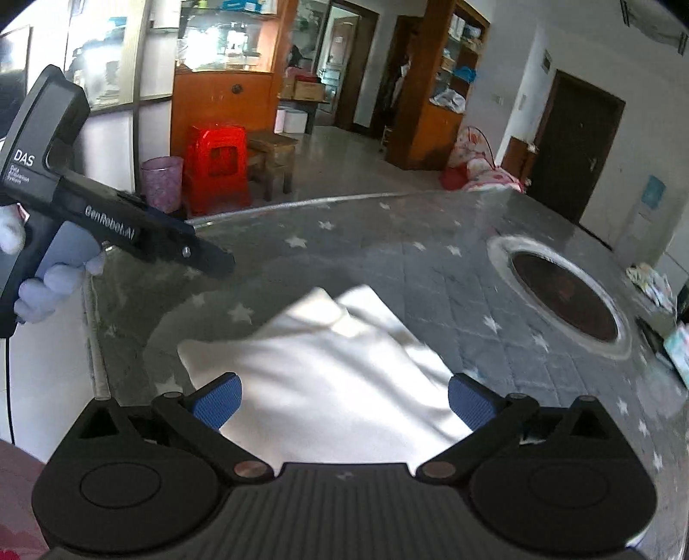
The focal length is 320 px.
* **range to the surface at [492, 276] (mm):** 406
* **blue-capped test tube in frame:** No
* **the surface at [487, 44] depth estimate (mm):** 2623
* **the red stool depth value (mm):** 1609
* **can see the white cloth:** Yes
